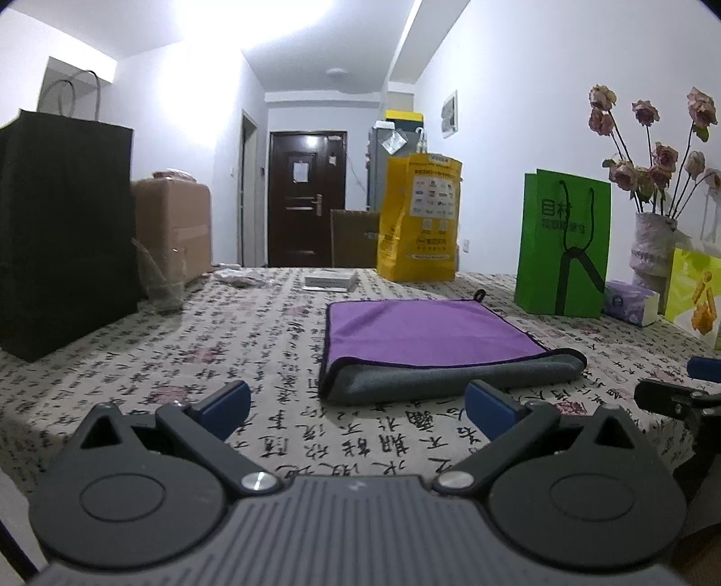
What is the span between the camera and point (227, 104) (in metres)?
2.717

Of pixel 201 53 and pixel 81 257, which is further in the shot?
pixel 201 53

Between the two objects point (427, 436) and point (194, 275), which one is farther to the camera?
point (194, 275)

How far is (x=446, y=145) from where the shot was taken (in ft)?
8.152

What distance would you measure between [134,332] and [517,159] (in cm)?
168.1

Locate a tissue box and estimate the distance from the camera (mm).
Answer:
(631, 302), 499 mm

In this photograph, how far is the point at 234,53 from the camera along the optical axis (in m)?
2.567

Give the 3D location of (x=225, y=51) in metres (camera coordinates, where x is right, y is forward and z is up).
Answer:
(-1.282, 2.367, 2.394)

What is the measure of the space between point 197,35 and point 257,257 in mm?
3000

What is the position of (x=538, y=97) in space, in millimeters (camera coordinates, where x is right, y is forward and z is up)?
(802, 1145, 913)

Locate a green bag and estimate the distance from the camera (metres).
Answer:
(563, 243), 0.529 metres

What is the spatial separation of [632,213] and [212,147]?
9.827ft

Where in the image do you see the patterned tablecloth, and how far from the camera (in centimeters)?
(270, 342), 40.8 centimeters

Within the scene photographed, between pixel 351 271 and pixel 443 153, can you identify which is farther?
pixel 443 153

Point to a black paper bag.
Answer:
(62,235)

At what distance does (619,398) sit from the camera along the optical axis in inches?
10.43

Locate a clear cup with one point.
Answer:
(162, 283)

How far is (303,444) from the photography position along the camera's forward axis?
0.741ft

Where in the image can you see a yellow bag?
[418,216]

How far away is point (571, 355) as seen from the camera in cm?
32.4

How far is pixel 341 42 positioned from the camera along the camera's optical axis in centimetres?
268.6

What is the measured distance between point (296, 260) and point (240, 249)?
1.151 m

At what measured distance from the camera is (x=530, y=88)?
3.911 feet
